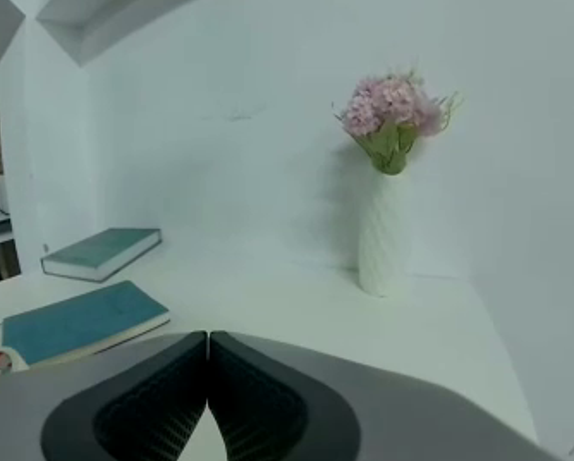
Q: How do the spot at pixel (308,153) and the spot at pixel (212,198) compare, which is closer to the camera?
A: the spot at pixel (308,153)
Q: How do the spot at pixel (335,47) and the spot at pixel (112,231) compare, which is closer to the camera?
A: the spot at pixel (335,47)
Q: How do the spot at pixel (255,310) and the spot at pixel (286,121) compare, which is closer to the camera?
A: the spot at pixel (255,310)
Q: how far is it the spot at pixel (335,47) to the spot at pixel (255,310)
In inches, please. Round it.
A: 17 inches
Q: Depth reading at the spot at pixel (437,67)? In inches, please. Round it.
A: 14 inches
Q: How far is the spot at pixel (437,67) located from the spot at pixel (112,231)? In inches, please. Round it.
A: 30 inches
